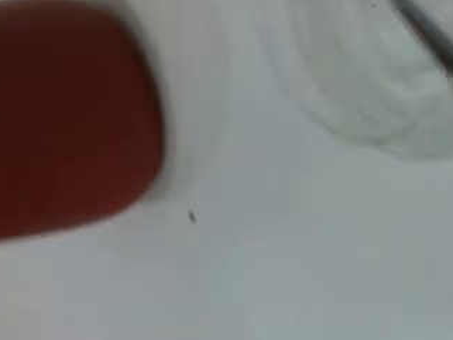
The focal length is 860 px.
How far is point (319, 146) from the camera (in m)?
0.267
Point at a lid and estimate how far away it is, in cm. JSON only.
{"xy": [431, 4], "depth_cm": 21.5}
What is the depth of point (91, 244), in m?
0.428
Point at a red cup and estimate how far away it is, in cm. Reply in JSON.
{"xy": [17, 114], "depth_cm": 29.0}
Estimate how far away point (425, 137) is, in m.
0.232
